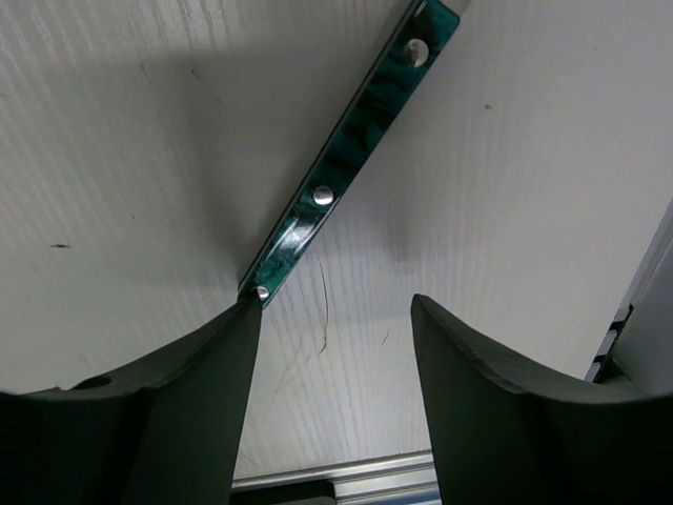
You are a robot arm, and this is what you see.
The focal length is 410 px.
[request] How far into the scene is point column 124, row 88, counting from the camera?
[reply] Close to 4.2 in.
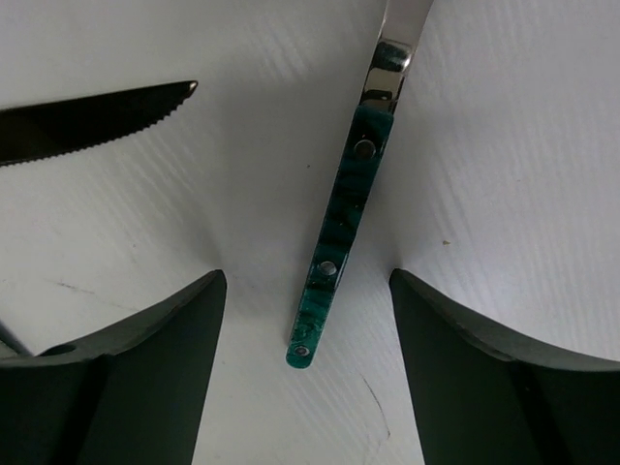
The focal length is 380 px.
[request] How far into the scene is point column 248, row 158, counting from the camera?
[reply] Close to 5.2 in.
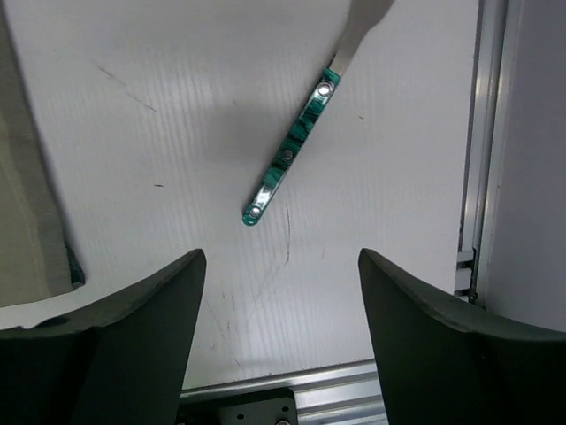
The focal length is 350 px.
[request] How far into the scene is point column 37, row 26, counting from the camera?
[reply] Close to 7.6 in.
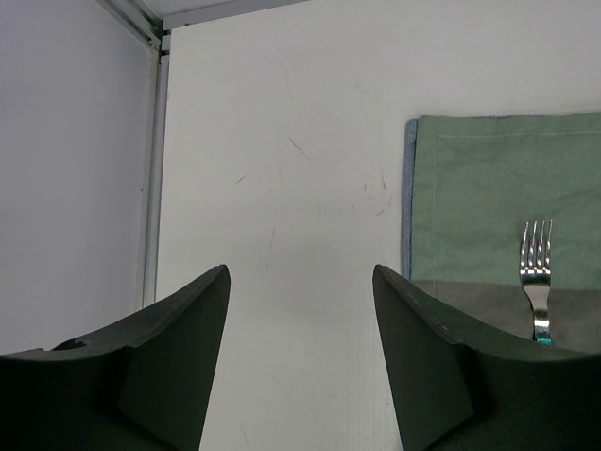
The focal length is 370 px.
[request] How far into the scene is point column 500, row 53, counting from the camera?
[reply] Close to 14.2 in.
